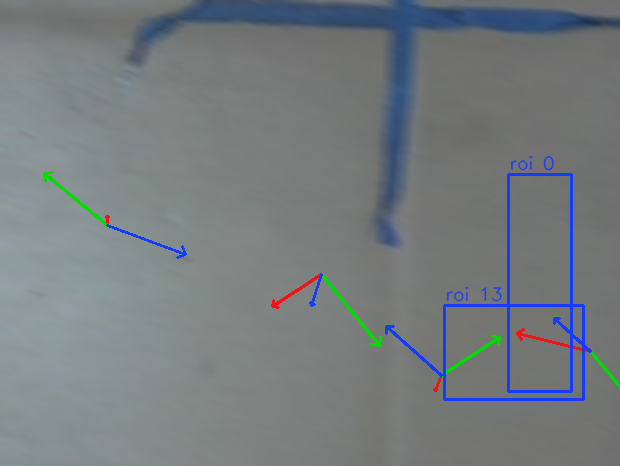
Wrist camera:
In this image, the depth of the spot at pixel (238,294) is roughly 43.7 cm.
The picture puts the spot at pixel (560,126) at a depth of 41.5 cm.
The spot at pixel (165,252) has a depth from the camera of 43.4 cm.
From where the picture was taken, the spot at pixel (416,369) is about 44.1 cm away.
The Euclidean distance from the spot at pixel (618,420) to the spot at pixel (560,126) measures 14.5 cm.
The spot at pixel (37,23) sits 41.4 cm from the camera.
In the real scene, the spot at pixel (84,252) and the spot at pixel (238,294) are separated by 7.1 cm, point to point.
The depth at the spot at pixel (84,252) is 43.5 cm.
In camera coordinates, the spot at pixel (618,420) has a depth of 44.3 cm.
